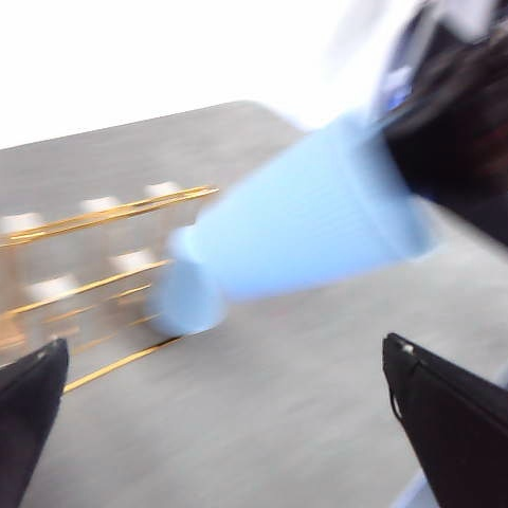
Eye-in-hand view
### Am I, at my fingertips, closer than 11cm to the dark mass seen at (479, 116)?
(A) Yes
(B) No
(B) No

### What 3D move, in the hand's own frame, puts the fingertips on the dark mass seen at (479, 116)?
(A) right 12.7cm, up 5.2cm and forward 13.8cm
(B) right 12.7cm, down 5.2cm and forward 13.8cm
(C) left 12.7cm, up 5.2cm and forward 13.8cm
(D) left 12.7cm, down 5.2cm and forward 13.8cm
(A) right 12.7cm, up 5.2cm and forward 13.8cm

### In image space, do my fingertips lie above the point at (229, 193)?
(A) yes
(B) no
(B) no

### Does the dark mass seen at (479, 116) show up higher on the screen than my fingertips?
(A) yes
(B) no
(A) yes

